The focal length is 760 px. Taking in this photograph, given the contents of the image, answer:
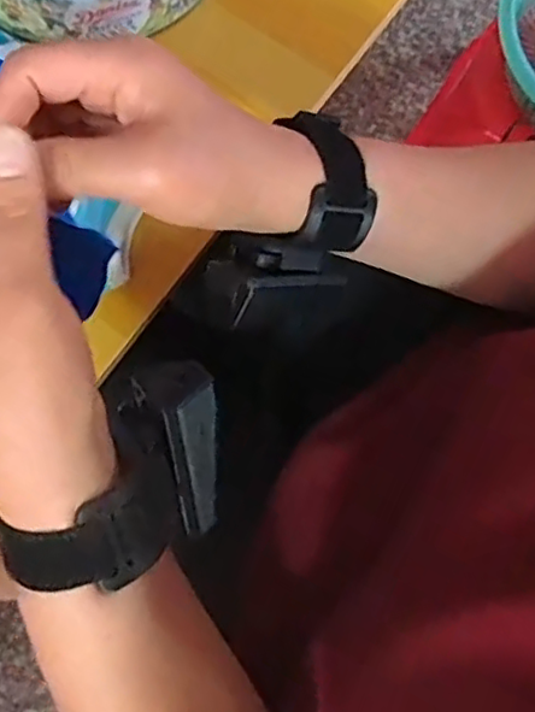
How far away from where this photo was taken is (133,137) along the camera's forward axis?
0.897 ft

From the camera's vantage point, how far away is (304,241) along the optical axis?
0.333 metres

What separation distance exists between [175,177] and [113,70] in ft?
0.152

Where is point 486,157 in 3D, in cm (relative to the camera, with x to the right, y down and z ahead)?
(10.7, -9.8, 36.6)

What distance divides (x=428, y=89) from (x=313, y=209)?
2.389 feet

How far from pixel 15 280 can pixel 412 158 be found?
194mm

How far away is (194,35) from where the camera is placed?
17.71 inches

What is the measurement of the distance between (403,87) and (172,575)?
810 millimetres

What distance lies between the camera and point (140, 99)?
27.4 cm

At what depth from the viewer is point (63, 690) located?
11.31 inches

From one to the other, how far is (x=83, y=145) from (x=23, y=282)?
6.0cm

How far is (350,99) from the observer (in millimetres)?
964

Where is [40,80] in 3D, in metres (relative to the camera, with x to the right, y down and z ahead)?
(-0.084, -0.102, 0.265)

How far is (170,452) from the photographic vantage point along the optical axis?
1.014ft

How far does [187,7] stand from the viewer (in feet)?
1.480

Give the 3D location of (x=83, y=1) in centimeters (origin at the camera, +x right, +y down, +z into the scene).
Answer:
(-10.5, -20.1, 40.1)

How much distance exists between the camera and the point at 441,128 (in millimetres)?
717
